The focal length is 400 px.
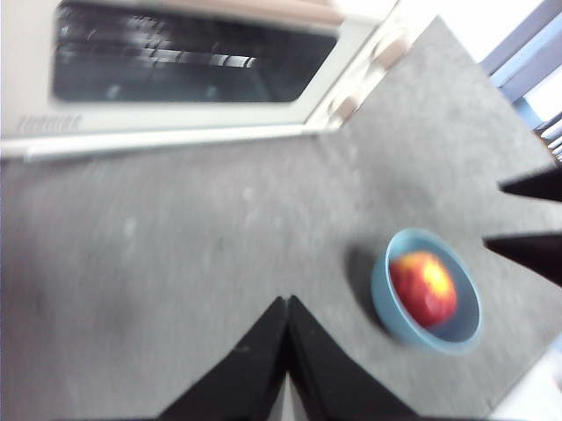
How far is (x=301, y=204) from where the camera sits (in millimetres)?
455

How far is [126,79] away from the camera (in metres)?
0.30

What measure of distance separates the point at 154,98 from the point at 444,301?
0.32m

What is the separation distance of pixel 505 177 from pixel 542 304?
0.26 meters

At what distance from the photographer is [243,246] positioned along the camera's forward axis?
388mm

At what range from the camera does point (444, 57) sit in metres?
0.92

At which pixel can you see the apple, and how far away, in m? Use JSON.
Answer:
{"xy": [422, 286], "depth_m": 0.382}

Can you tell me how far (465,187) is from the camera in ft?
2.15

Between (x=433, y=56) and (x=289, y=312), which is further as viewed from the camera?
(x=433, y=56)

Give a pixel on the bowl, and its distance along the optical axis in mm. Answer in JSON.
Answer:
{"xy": [387, 293], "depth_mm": 378}

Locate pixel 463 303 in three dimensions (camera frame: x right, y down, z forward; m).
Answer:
(0.187, 0.099, 0.426)

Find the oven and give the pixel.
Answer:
(176, 79)

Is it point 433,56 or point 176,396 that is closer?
point 176,396

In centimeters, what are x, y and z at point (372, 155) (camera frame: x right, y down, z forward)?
(12.3, -8.0, 57.5)

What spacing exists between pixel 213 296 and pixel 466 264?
36.7 centimetres

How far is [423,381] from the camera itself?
409mm

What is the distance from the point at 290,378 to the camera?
14.1cm

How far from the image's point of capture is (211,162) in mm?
423

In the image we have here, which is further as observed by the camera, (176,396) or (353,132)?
(353,132)

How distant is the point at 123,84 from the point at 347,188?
0.30 m
